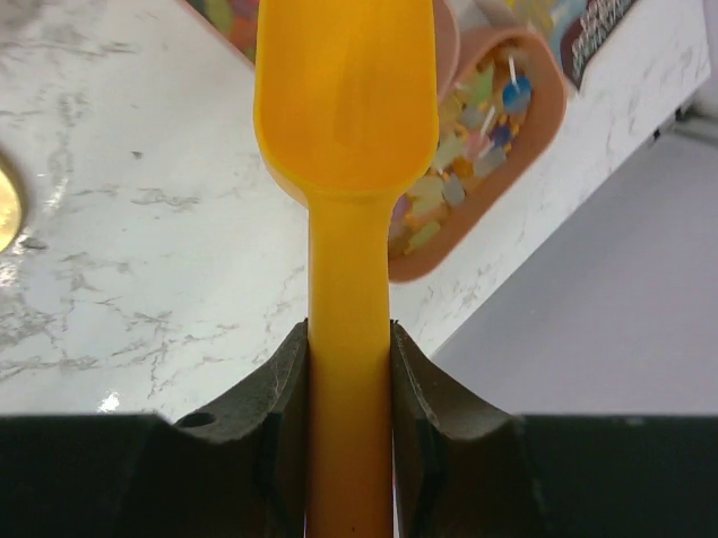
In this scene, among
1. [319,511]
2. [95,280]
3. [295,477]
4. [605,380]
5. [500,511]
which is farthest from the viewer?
[605,380]

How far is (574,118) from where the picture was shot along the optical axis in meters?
0.387

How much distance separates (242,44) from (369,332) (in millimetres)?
184

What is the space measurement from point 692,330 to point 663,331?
0.022 meters

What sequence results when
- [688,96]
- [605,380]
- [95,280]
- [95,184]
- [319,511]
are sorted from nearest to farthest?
[319,511] → [95,184] → [95,280] → [605,380] → [688,96]

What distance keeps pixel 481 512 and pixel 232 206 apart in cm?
28.1

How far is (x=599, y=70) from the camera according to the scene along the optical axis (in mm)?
371

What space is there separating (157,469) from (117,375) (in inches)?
13.62

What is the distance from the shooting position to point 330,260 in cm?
10.9

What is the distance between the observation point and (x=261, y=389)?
8.7 cm

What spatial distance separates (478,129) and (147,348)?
0.295 metres

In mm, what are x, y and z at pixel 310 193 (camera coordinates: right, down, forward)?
(-12, -18, 107)

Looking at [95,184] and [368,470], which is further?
[95,184]

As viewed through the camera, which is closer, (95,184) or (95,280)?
(95,184)

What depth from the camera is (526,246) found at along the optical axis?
0.451 metres

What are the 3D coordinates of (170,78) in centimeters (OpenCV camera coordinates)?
(-10.6, -10.7, 24.6)

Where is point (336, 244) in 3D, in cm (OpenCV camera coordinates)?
(-0.6, -0.6, 10.8)

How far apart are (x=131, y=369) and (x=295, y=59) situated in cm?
30.0

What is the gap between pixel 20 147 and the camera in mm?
233

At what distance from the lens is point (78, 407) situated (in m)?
0.330

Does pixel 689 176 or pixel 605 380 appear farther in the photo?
pixel 689 176

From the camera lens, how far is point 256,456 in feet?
0.174

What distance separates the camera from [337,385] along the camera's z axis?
0.367ft
